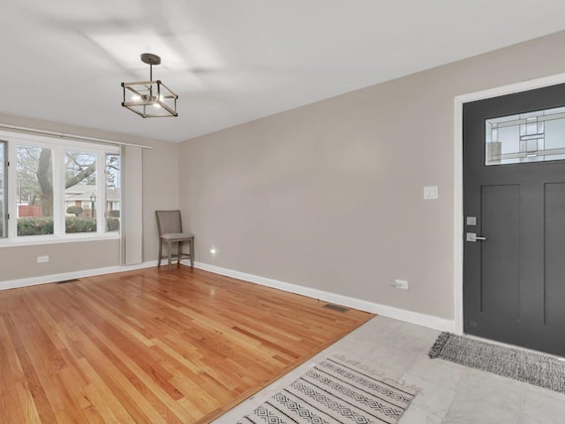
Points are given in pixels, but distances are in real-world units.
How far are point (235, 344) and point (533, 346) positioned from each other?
2494 millimetres

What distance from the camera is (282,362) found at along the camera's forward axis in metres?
2.23

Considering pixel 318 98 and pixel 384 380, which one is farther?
pixel 318 98

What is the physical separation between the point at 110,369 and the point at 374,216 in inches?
111

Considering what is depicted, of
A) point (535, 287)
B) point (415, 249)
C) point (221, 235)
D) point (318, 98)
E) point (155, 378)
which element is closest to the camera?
point (155, 378)

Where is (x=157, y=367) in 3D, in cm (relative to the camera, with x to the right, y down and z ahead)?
(-95, 118, 213)

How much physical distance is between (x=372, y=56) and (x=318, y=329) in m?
2.65

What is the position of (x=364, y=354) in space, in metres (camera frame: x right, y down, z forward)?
(0.68, 1.18, 2.35)

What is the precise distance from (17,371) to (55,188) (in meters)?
3.42

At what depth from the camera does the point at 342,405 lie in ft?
5.76

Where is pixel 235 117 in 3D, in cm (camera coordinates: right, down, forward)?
(-72, -145, 437)

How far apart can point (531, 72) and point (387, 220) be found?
1.71m

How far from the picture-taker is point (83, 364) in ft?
7.06

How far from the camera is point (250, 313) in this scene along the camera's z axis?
3235mm

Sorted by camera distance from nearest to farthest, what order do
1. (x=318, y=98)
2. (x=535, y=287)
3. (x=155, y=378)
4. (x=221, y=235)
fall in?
(x=155, y=378)
(x=535, y=287)
(x=318, y=98)
(x=221, y=235)

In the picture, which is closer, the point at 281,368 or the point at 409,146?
the point at 281,368

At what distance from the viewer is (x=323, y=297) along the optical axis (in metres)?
3.65

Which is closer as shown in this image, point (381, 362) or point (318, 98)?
point (381, 362)

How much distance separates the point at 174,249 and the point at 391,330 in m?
4.42

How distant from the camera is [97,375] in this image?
79.4 inches

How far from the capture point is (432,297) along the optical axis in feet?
9.37

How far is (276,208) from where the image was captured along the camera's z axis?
4179 millimetres

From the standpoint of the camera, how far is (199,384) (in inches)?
76.6
